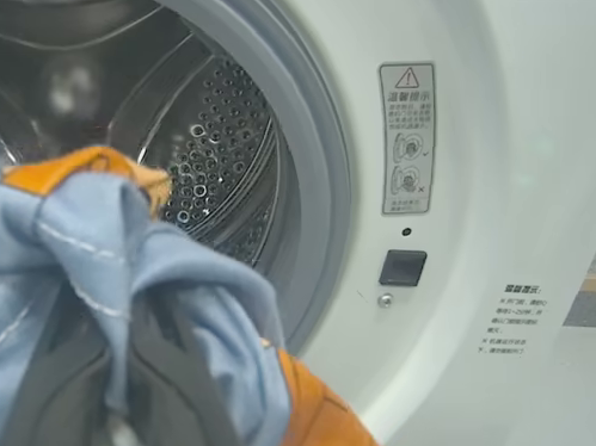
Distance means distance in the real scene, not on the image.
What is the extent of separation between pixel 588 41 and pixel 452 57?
2.25 inches

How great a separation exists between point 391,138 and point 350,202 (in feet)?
0.125

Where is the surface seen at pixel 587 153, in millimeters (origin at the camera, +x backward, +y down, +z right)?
(-327, -34, 135)

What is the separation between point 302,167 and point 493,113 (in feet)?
0.295

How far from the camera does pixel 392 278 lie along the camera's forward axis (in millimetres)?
356

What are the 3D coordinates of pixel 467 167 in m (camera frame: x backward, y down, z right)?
(-0.325, -0.028, 0.081)

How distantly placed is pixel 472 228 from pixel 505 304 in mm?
51

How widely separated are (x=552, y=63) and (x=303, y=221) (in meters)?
0.132

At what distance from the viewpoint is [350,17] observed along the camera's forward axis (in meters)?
0.276

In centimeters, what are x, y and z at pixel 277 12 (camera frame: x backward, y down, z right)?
(-26.8, -9.5, -0.9)

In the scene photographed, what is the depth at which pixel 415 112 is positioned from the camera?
12.13 inches

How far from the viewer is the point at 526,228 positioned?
340 millimetres

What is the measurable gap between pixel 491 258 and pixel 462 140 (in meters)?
0.069

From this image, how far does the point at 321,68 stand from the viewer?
11.28 inches

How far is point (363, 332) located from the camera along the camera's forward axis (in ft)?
1.225

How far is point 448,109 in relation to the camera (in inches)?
12.20

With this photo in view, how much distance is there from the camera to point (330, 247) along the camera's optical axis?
333 millimetres

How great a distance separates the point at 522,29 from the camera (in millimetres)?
284
